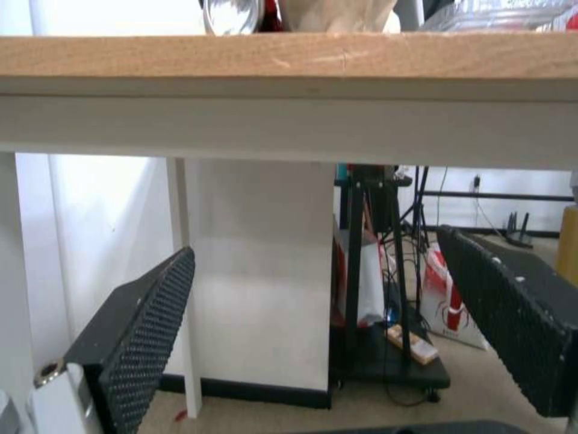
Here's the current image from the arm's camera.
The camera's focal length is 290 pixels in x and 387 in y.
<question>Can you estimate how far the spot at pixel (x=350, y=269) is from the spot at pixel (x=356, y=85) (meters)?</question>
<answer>0.86 meters</answer>
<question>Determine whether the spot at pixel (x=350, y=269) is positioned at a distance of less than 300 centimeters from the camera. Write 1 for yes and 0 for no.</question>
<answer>1</answer>
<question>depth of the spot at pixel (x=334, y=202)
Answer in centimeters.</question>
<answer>134 centimeters</answer>
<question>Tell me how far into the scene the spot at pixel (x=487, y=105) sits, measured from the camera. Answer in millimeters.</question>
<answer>207 millimeters</answer>
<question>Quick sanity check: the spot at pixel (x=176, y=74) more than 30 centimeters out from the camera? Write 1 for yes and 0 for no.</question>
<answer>0</answer>
